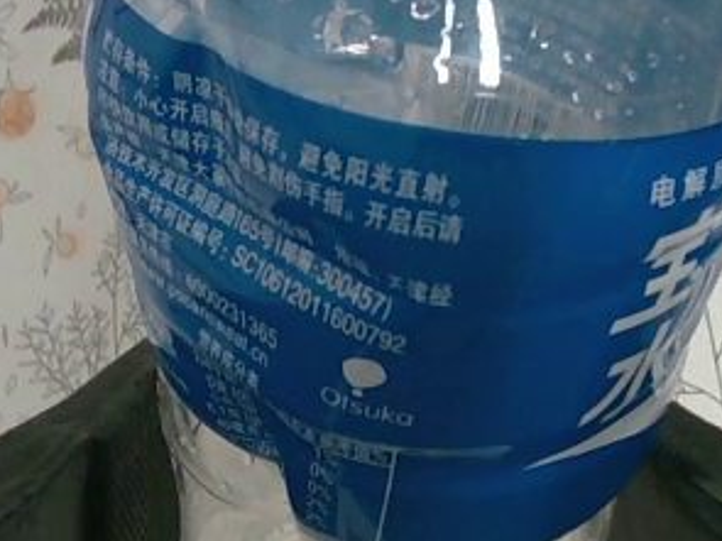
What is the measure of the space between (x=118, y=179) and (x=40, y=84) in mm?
312

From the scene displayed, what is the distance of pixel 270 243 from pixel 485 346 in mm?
18

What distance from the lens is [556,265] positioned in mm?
68

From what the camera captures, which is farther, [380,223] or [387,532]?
[387,532]

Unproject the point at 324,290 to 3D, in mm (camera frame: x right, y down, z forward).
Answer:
(-3, 1, 73)

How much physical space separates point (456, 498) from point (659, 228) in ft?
0.10

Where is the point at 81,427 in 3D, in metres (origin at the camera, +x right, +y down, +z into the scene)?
(-0.030, 0.017, 0.105)

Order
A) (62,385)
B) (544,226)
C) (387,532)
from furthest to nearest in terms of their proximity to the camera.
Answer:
(62,385) → (387,532) → (544,226)

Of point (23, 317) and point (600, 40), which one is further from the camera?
point (23, 317)

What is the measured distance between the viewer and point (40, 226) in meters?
0.37

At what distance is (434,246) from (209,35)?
2.3cm

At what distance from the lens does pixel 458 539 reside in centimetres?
9.0

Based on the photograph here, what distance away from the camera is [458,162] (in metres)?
0.06

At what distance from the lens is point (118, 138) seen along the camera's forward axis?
82 mm

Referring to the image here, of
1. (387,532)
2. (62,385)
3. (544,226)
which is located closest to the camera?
(544,226)

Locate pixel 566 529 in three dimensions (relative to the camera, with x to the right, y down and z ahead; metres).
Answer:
(0.020, 0.026, 0.096)

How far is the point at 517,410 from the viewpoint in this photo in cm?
7.8

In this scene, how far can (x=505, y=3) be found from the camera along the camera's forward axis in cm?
6.9

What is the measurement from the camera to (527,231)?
0.218 ft

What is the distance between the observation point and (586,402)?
0.265 ft

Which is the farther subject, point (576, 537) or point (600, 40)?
point (576, 537)

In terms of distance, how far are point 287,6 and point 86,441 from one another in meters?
0.05
